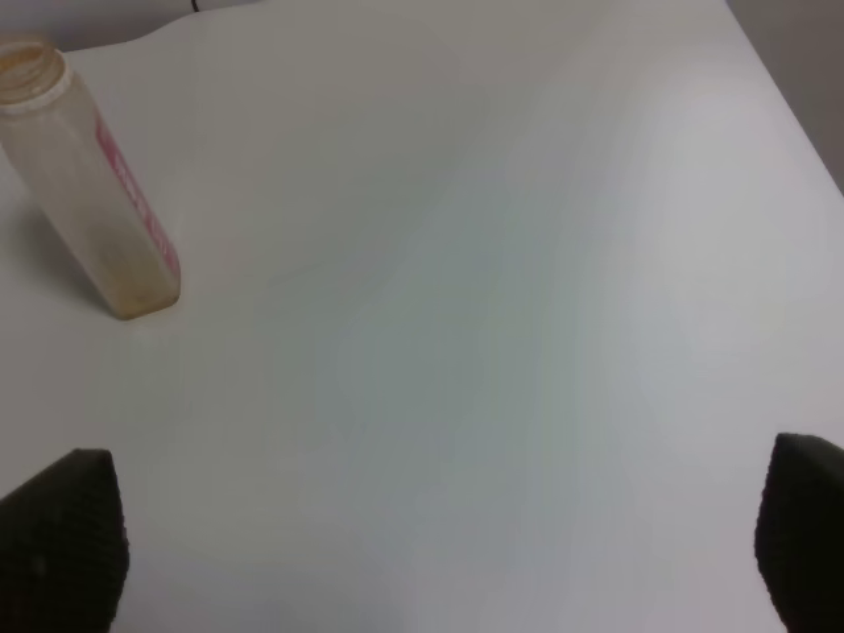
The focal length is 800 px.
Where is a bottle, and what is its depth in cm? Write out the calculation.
Location: (60, 145)
Endpoints: (35, 198), (119, 153)
Size in the image = √((119 - 35)² + (198 - 153)²) = 95 px
Real size ≈ 4.2 cm
Depth = focal length · real size / size in the image = 800 · 4.2 / 95 = 35.4 cm
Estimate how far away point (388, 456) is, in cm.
37.6
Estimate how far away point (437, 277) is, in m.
0.442
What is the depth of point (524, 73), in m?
0.548
